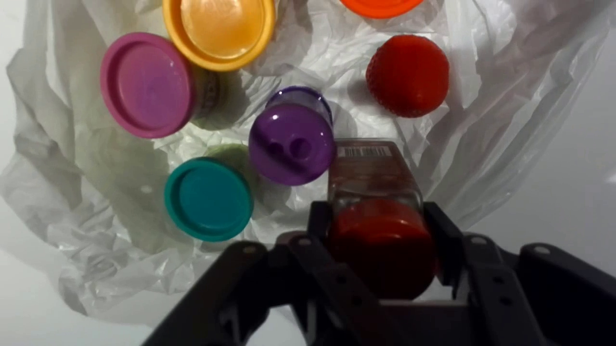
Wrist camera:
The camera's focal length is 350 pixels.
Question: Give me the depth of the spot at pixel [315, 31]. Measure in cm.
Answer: 20.4

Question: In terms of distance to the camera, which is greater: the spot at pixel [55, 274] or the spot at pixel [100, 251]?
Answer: spot at pixel [55, 274]

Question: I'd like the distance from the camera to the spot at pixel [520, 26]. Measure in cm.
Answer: 18.3

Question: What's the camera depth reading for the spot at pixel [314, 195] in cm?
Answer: 24.4

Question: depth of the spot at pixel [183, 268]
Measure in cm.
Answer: 23.6

